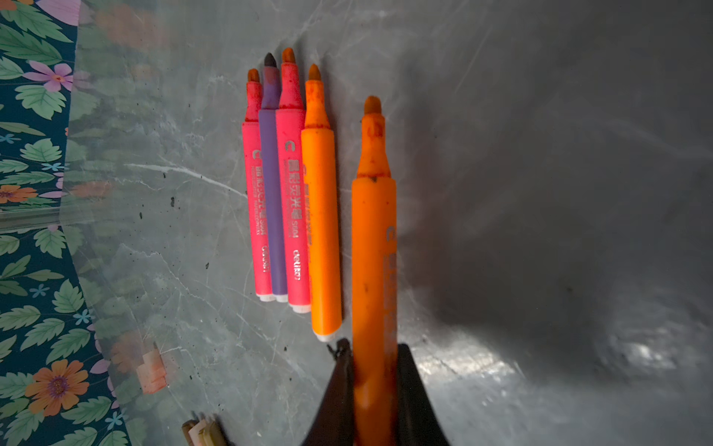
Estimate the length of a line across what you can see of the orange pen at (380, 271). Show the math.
True size: about 1.3 cm
Endpoints: (352, 271), (396, 271)
Size in the image = 396 - 352 = 44 px
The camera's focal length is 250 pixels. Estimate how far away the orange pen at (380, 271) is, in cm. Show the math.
Depth = focal length * true size / size in the image = 250 * 1.3 / 44 = 7.4 cm
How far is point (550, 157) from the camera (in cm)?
7.9
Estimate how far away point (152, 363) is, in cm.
33.3
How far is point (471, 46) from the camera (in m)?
0.09
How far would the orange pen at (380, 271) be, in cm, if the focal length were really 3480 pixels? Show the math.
Depth = focal length * true size / size in the image = 3480 * 1.3 / 44 = 102.8 cm
